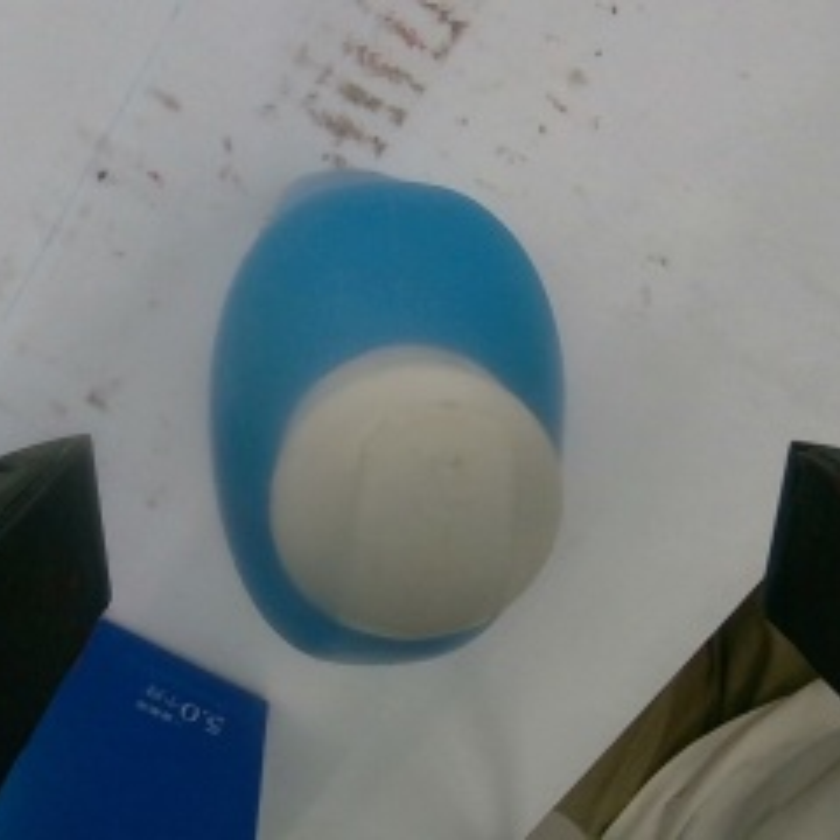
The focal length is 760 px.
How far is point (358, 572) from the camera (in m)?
0.079
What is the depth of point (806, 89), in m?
0.259
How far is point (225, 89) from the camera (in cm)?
24.4
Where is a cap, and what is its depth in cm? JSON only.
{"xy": [414, 502], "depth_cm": 7.4}
